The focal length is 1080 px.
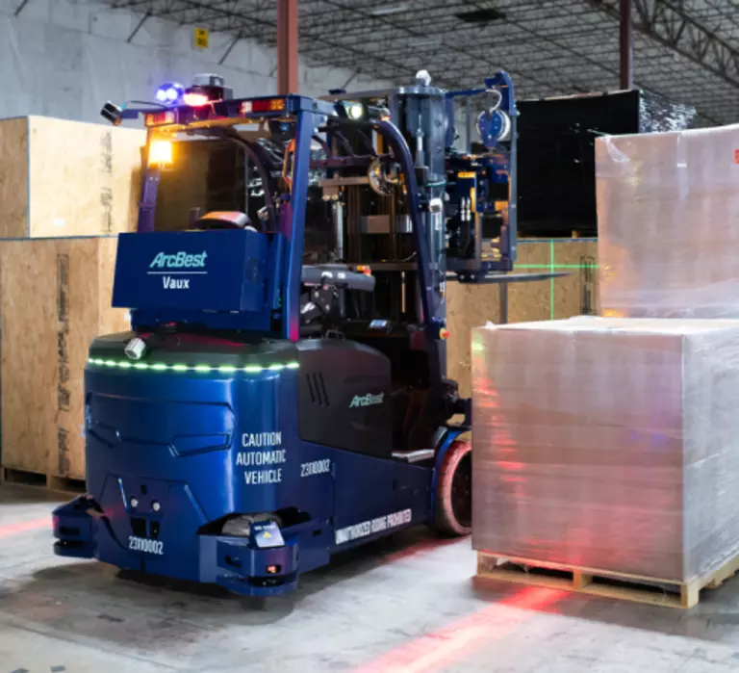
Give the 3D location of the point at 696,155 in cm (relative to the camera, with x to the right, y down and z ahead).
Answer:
(185, -102, 609)

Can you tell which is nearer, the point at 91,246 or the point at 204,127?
the point at 204,127

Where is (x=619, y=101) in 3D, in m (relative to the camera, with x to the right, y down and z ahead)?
(2.02, -1.90, 8.70)

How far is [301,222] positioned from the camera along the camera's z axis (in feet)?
17.1

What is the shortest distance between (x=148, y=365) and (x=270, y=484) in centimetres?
85

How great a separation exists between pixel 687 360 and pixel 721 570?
3.84ft

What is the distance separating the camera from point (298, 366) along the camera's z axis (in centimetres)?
520

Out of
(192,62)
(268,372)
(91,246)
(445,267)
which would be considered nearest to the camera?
(268,372)

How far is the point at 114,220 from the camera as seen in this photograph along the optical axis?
9.38 m

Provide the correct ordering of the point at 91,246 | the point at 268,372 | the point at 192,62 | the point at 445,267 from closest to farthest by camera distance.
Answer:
the point at 268,372, the point at 445,267, the point at 91,246, the point at 192,62

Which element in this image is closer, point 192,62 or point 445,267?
point 445,267

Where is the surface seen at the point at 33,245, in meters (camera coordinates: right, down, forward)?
(-2.61, -0.70, 8.37)

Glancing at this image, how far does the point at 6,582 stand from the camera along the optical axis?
571cm

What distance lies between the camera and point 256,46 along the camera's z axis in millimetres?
23297

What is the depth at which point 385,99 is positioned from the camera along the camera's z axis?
653 cm

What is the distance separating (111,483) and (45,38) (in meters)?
14.2

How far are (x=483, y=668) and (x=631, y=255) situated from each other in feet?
9.59

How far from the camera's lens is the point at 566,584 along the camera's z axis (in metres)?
5.37

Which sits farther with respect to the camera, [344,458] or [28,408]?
[28,408]

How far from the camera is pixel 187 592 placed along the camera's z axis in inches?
217

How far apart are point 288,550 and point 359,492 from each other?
0.79 meters

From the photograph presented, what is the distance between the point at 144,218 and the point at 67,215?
3.08 m

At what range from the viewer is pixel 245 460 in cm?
499
